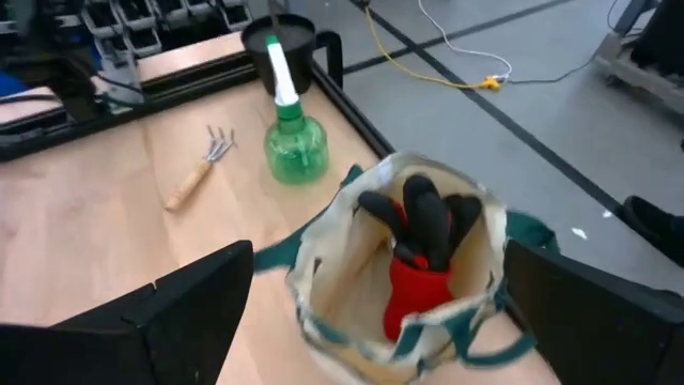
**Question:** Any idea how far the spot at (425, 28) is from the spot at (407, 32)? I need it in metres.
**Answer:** 0.142 metres

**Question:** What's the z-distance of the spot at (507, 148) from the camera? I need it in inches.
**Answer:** 66.5 inches

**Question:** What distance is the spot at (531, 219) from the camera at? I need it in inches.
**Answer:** 10.7 inches

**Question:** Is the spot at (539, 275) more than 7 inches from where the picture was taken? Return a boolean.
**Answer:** false

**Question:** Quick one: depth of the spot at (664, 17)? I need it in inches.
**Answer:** 68.2 inches

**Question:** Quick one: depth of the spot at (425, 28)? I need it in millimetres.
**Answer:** 2442 millimetres

